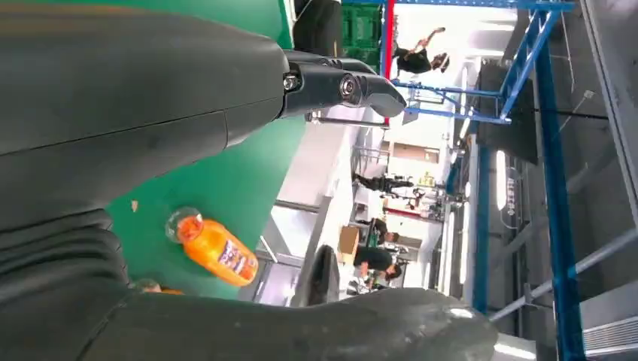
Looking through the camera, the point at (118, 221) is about 46.8 cm away.
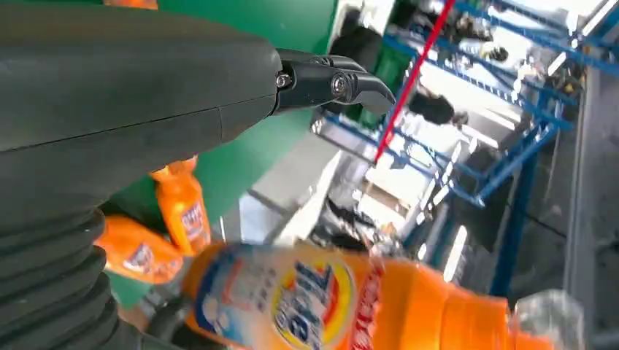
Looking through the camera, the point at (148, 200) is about 59.5 cm away.
